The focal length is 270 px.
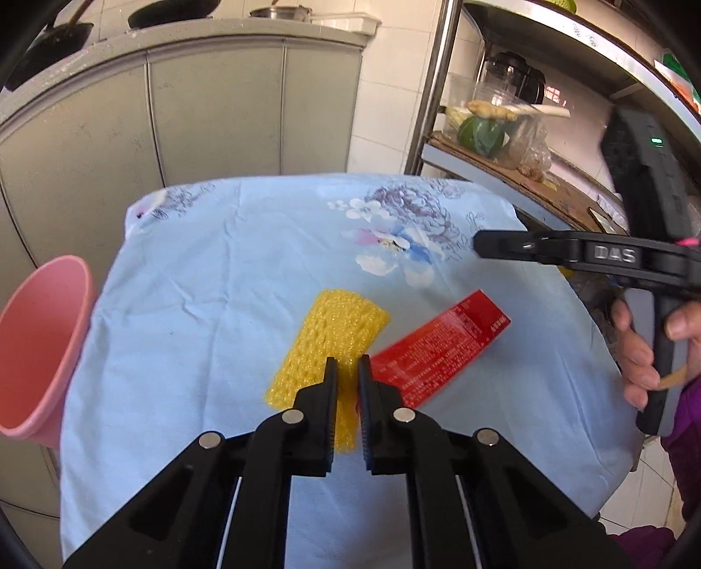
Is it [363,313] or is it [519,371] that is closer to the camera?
[363,313]

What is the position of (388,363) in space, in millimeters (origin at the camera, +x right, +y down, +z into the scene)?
(23, 38, 153)

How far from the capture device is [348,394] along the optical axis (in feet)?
0.398

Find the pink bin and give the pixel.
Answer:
(41, 345)

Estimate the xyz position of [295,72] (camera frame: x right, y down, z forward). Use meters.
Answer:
(-0.158, -0.671, 0.584)

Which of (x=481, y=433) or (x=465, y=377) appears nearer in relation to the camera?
(x=481, y=433)

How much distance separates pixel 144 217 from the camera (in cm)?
23.7

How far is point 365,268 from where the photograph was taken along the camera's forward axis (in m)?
0.238

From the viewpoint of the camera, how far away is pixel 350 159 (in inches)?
41.87

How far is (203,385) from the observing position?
0.489 feet

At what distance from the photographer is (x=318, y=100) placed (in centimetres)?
72.8

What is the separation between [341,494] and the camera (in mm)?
119

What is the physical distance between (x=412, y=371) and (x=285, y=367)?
2.85 inches

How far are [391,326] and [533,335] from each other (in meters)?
0.144

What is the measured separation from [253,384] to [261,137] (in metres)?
0.760

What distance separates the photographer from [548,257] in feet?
0.378

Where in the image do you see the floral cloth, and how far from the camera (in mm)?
(245,244), 238 mm

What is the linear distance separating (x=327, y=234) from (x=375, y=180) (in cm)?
12.1

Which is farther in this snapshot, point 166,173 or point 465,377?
point 166,173

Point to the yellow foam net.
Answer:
[327,345]
